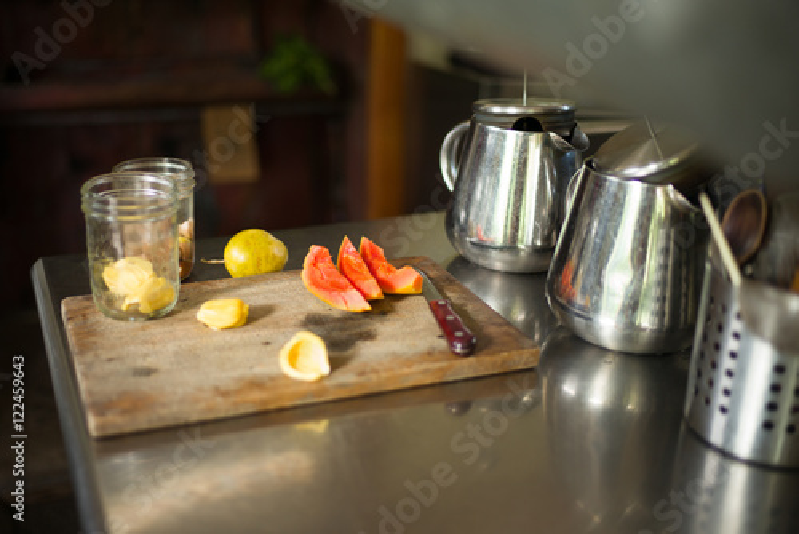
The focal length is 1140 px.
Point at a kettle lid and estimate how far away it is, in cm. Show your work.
Position in the image: (526, 109)
Opposite edges: (472, 109), (574, 112)
Apparent span = sqrt((574 - 472)^2 + (112 - 109)^2) = 102 px
Actual span: about 9.4 cm
Distance = focal length * actual span / apparent span = 1140 * 9.4 / 102 = 105.1 cm
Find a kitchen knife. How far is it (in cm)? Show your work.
Position in the image: (448, 320)
Opposite edges: (417, 269), (469, 354)
Apparent span = sqrt((469 - 417)^2 + (354 - 269)^2) = 100 px
Actual span: about 8.1 cm
Distance = focal length * actual span / apparent span = 1140 * 8.1 / 100 = 92.3 cm
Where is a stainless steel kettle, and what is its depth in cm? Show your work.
Position in the image: (633, 245)
Opposite edges: (617, 349), (651, 130)
Apparent span = sqrt((651 - 617)^2 + (349 - 130)^2) = 222 px
Actual span: about 17.6 cm
Distance = focal length * actual span / apparent span = 1140 * 17.6 / 222 = 90.4 cm
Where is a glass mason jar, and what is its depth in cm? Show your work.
Position in the image: (131, 243)
Opposite edges: (127, 173), (138, 320)
Apparent span = sqrt((138 - 127)^2 + (320 - 173)^2) = 147 px
Actual span: about 12.5 cm
Distance = focal length * actual span / apparent span = 1140 * 12.5 / 147 = 96.9 cm
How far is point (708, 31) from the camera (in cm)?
46.0
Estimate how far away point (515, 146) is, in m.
1.041
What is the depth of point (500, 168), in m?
1.052
